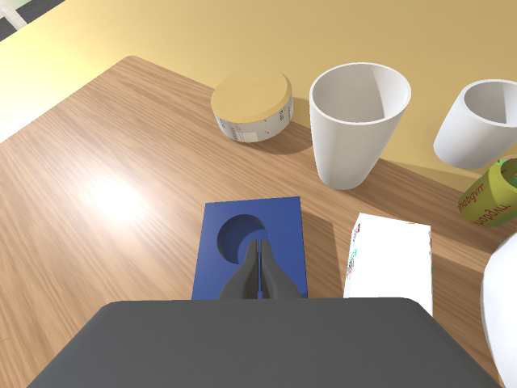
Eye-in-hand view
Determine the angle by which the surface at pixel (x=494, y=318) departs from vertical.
4 deg.
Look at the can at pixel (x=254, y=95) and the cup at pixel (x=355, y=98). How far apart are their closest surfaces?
4.9 cm.
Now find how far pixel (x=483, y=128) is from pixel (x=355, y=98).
8.7 cm.
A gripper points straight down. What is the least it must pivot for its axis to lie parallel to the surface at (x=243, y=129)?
0 deg.
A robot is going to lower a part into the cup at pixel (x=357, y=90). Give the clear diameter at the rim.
5.5 cm.
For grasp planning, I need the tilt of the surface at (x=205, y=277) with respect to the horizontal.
0 deg.
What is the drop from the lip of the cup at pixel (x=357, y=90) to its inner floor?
7.7 cm.
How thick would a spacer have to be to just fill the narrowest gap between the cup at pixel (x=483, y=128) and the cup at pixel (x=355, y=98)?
5.1 cm.
